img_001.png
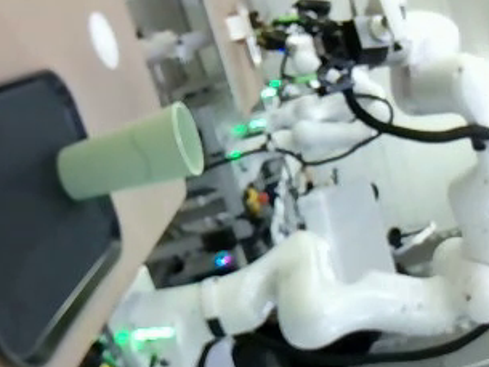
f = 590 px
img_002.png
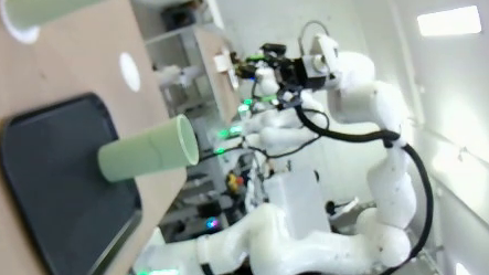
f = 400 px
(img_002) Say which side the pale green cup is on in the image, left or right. left
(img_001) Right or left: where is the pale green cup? left
